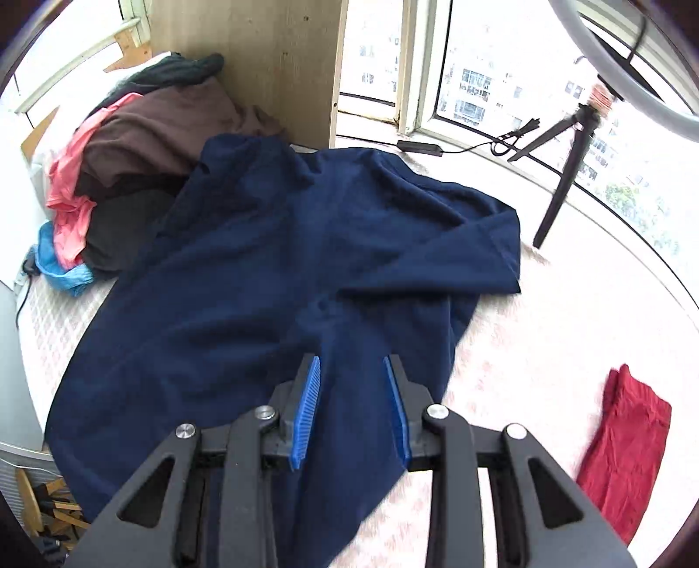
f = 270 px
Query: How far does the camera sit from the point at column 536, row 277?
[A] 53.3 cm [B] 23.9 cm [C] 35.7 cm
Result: [B] 23.9 cm
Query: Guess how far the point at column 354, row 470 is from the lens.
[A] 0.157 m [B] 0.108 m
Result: [A] 0.157 m
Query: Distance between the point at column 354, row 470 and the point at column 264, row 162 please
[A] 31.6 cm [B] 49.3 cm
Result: [A] 31.6 cm
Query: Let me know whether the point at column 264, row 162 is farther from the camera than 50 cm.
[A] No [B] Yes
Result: [A] No
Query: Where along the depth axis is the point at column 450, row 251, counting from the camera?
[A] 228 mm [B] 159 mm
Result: [A] 228 mm
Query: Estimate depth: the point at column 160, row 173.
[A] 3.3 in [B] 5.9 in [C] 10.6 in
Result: [C] 10.6 in
